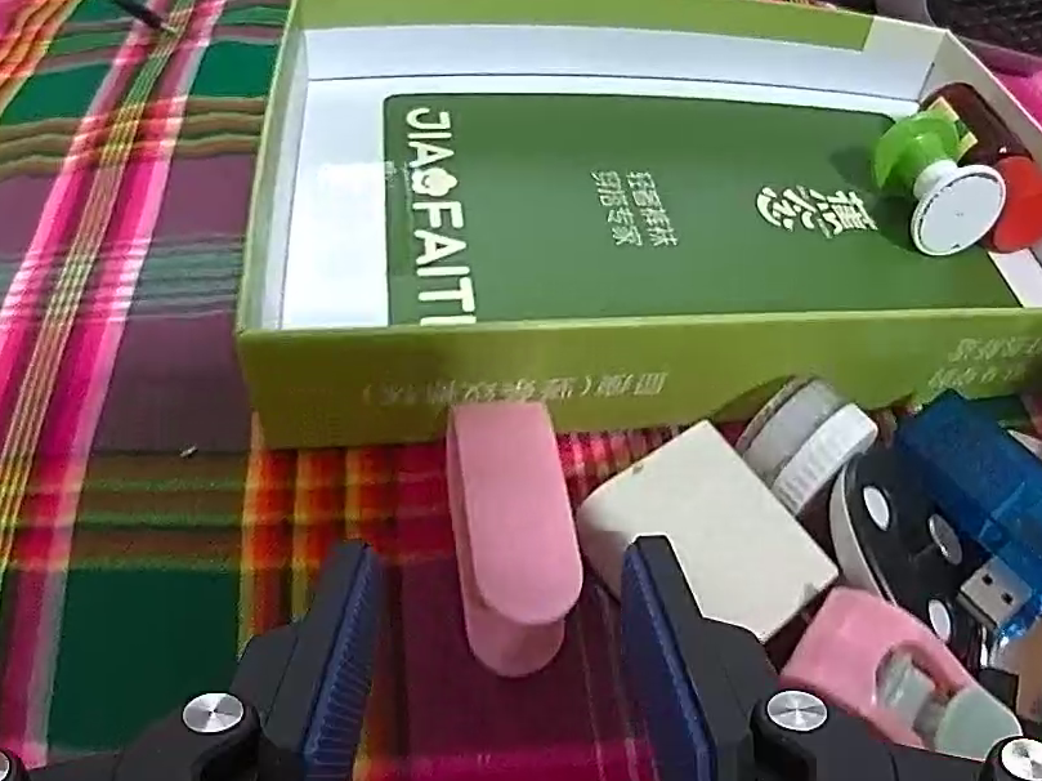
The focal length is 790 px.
Q: Should the photographer's focus distance for the pink clip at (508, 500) be set nearer or farther compared with that for the green card at (530, 209)?
A: nearer
Q: Once the picture is rotated 180 degrees, which would have the smaller top-origin y pixel value, the green card at (530, 209) or the pink clip?
A: the pink clip
Q: Which fits the blank to make this false, closer to or farther from: 'the pink clip is ___ the camera than the green card at (530, 209)'?
A: farther from
Q: If each object's y is its pixel distance from the top edge of the image, which is farther from zero, the pink clip or the green card at (530, 209)?
A: the pink clip
